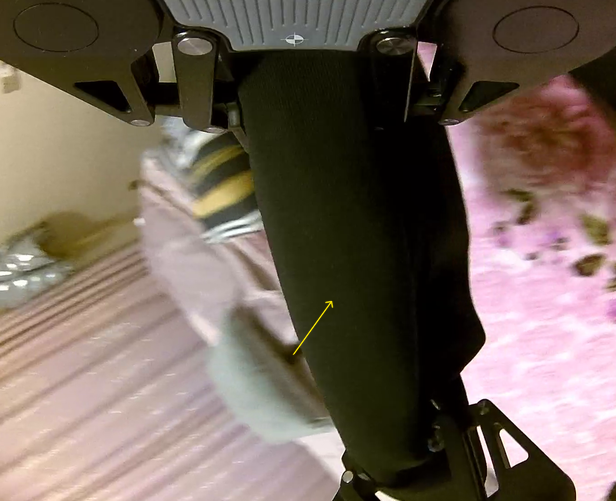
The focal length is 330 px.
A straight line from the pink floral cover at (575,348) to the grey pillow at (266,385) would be 0.69m long.
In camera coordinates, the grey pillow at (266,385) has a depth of 0.79m.
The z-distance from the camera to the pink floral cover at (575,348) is 0.47m.
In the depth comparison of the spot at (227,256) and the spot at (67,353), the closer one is the spot at (227,256).
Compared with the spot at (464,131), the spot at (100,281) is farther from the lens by 1.16m.
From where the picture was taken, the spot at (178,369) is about 1.61m away.
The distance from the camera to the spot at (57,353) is 1.33m.
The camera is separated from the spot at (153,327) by 1.67m.
